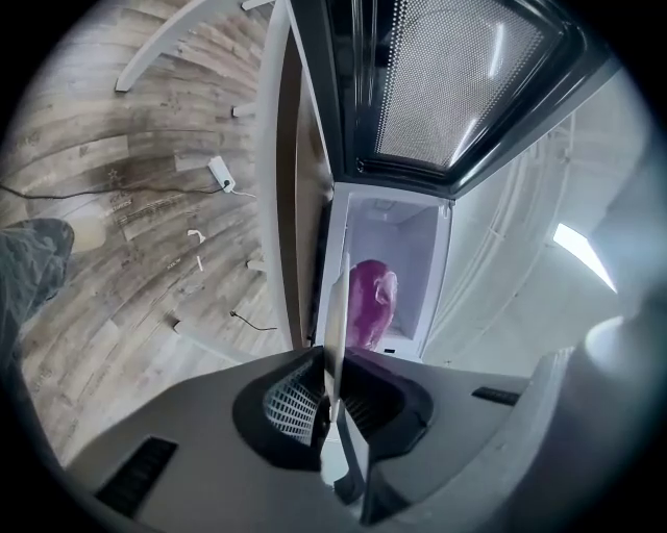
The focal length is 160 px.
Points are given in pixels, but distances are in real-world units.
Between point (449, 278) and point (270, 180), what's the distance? ~320.9 cm
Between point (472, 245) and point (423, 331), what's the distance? ~280.9 cm
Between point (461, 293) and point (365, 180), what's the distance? ~287.6 cm
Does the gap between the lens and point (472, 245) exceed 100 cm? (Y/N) Y
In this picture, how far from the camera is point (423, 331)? ~28.7 cm
